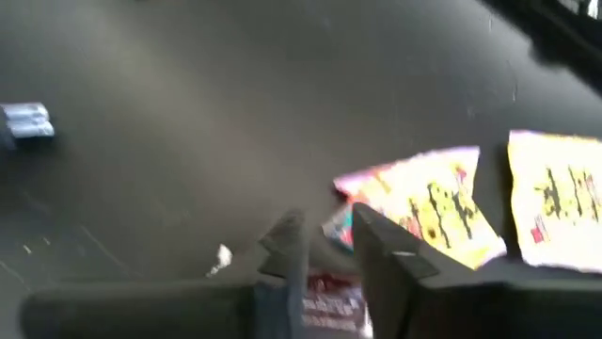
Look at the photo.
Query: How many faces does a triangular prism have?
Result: Five faces.
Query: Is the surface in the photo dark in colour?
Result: Yes, it's dark.
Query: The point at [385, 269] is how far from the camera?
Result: ~8.0cm.
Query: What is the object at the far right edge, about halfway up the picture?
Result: It is a flat, yellow printed packet that looks like a wrapped sweet.
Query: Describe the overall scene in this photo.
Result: A gripper's dark jaws reach in from the bottom edge over a dark, slightly scuffed surface. Two yellow printed packets with pinkish edges lie towards the right, and a smaller dark reddish packet is partly hidden near the jaws. Other items are only partly visible at the left edge and the top right corner.
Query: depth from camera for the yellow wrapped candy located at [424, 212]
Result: ~17.1cm.
